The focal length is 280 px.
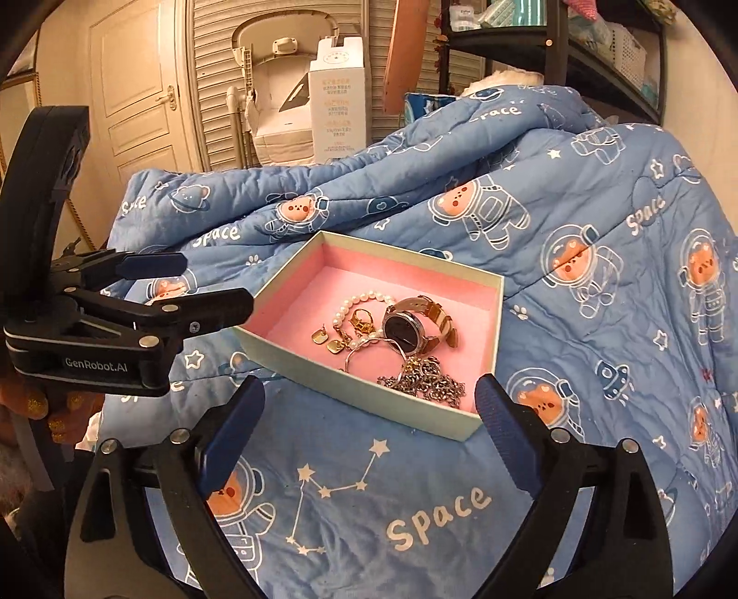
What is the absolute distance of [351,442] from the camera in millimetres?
184

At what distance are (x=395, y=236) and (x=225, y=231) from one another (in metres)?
0.220

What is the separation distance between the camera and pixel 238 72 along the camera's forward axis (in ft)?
3.000

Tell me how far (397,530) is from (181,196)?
41.9 centimetres

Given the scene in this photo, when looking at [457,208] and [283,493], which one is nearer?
[283,493]

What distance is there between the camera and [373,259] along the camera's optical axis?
30.0cm

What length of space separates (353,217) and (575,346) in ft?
0.998

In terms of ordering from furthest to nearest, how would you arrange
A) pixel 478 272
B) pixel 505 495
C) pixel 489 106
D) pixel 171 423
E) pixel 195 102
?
pixel 195 102 > pixel 489 106 > pixel 478 272 > pixel 171 423 > pixel 505 495

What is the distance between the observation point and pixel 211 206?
1.047ft

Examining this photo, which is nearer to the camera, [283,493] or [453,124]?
[283,493]

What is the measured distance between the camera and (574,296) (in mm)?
246

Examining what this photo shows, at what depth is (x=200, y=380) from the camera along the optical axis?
21.3 cm

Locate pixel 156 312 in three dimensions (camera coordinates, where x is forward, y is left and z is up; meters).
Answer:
(0.085, 0.080, -0.006)

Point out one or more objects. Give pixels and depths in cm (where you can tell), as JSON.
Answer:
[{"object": "silver chain", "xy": [428, 377]}, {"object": "panelled door", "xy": [138, 92]}, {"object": "pale green box", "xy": [322, 376], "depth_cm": 19.2}, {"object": "pearl bracelet", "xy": [364, 297]}, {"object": "watch", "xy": [401, 325], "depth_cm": 23.3}, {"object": "rumpled blue quilt", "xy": [599, 230], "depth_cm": 21.9}]

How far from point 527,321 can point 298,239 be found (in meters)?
0.303

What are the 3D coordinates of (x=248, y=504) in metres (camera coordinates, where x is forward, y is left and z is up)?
(0.142, 0.081, -0.141)

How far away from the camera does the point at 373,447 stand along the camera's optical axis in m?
0.181

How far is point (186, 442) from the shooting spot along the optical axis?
0.208ft
